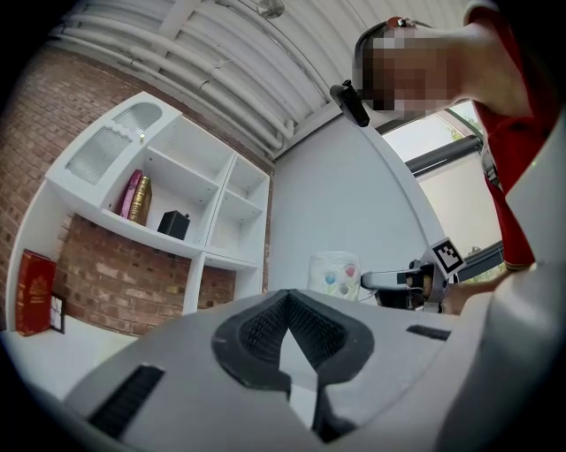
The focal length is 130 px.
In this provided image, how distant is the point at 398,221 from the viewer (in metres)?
0.59

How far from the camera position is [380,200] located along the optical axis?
2.265 feet

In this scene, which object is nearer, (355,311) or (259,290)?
(355,311)

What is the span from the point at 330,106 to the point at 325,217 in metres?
1.37

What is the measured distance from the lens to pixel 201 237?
0.51m

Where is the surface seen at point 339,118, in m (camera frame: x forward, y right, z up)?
(1.235, 0.631, 1.227)

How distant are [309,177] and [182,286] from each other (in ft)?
4.11

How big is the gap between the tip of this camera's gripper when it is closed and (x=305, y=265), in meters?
0.81

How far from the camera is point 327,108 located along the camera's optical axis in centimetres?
121.4

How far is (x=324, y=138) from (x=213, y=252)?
1.50 metres

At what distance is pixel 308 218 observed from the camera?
101.9 cm

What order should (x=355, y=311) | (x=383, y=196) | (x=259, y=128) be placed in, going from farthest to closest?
(x=259, y=128) → (x=383, y=196) → (x=355, y=311)

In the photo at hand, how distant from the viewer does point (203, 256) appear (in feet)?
1.52

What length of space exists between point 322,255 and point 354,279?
70 millimetres

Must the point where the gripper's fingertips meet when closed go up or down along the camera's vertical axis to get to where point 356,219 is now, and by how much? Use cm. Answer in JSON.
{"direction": "up", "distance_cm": 8.7}

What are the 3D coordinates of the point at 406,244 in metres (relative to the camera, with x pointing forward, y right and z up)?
(0.525, 0.607, -0.096)

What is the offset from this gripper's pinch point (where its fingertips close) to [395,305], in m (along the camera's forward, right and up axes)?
(0.071, 0.197, -0.095)

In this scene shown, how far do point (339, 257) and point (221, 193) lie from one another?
60.0cm

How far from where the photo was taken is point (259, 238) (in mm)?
733

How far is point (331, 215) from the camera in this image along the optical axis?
0.89 metres

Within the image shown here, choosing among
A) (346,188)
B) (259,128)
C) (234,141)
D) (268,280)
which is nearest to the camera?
(346,188)

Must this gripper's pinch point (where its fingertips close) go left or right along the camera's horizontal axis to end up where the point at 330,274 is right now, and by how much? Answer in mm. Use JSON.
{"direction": "right", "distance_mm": 70}

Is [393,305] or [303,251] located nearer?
[393,305]

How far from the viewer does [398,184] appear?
2.088 ft

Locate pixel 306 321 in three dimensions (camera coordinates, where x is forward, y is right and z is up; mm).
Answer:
(80, 15, -67)

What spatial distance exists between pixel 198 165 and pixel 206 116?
0.79 metres

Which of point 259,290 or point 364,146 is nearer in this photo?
point 259,290
